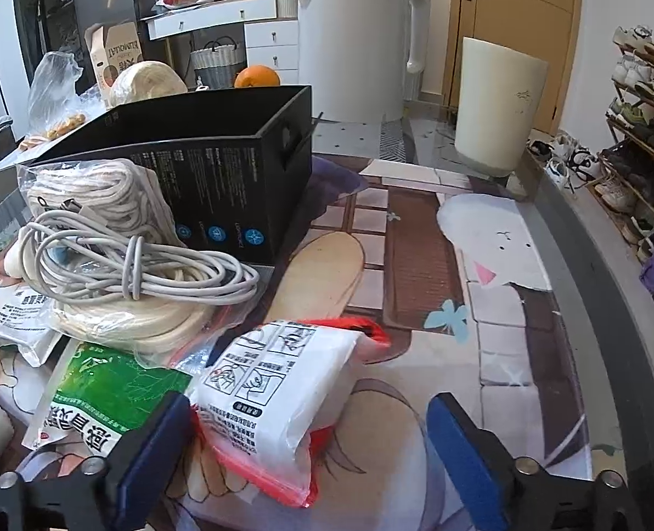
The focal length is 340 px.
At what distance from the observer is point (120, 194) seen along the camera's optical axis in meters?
0.128

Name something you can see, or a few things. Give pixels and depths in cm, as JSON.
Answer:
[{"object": "open black box", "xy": [206, 170], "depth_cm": 15.2}, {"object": "kettle", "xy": [357, 33], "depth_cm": 31.6}, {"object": "green sachet", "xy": [102, 401], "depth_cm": 10.5}, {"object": "printed table mat", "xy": [486, 313], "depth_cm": 16.2}]

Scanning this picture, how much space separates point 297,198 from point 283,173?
40 mm

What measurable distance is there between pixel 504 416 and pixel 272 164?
158 mm

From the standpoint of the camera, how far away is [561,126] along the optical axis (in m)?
1.896

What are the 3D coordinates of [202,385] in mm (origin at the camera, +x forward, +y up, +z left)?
(106, -41, 43)

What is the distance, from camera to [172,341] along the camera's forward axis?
0.133 meters

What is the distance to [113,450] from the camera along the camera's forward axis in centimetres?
6.6

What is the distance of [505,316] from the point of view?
0.161 meters

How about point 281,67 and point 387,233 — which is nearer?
point 387,233

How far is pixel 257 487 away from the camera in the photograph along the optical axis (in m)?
0.098

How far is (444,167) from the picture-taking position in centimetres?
29.8

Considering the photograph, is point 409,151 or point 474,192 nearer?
point 474,192

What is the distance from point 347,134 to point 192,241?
9.21 inches

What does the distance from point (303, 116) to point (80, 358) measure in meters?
0.189

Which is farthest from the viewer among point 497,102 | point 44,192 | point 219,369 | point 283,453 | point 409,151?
point 409,151

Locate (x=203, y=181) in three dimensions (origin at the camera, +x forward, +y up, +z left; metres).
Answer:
(0.156, 0.043, 0.060)

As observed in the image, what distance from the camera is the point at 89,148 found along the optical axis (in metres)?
0.209
